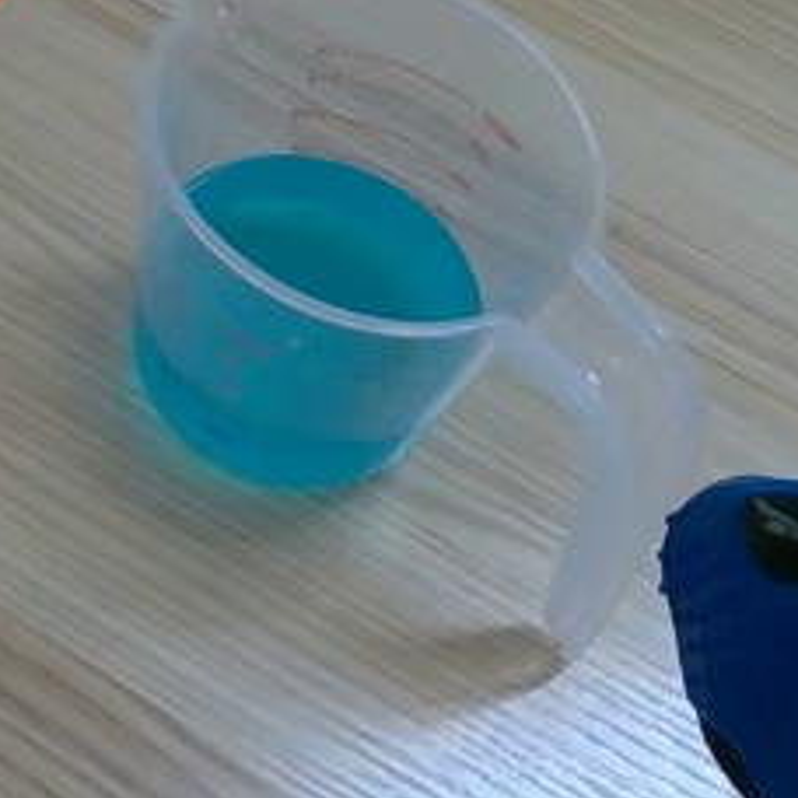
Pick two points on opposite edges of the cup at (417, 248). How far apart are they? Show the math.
Real size ≈ 10.8 cm
Endpoints: (289, 485), (529, 42)
Apparent size = √((529 - 289)² + (485 - 42)²) = 504 px
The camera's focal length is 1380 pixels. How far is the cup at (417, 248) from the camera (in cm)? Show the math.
Depth = focal length · real size / apparent size = 1380 · 10.8 / 504 = 29.6 cm
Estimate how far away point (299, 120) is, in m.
0.32
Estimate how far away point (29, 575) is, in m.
0.30
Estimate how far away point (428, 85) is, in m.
0.31
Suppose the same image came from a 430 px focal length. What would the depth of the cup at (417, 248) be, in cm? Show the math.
Depth = focal length · real size / apparent size = 430 · 10.8 / 504 = 9.2 cm
